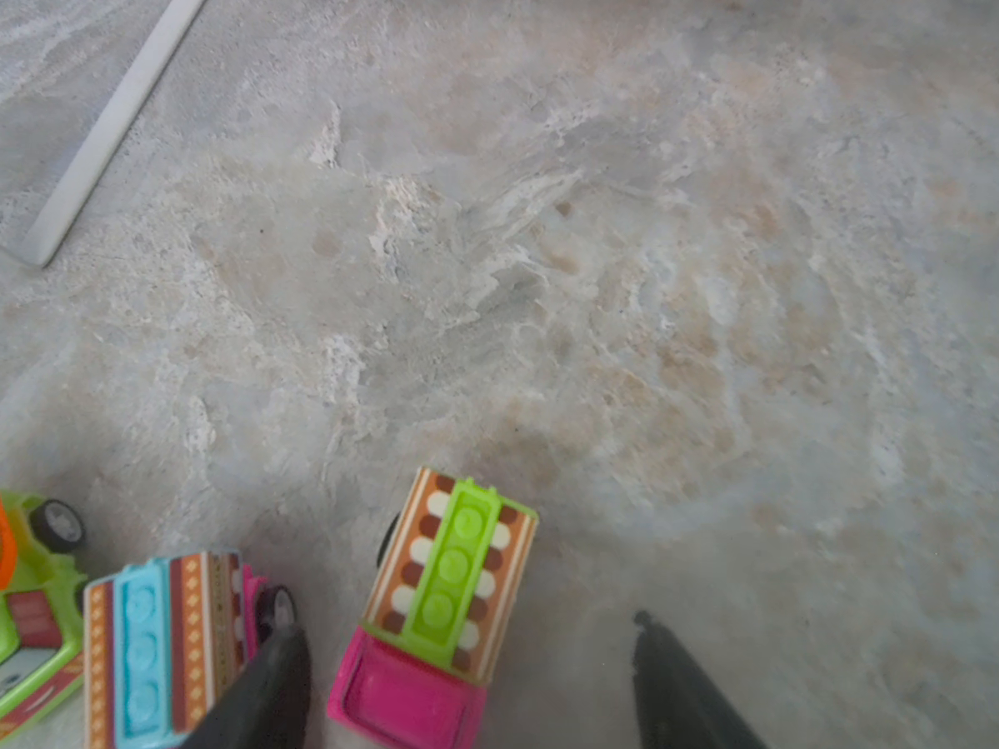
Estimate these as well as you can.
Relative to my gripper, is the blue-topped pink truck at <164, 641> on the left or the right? left
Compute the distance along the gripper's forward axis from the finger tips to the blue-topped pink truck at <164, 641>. 6 millimeters
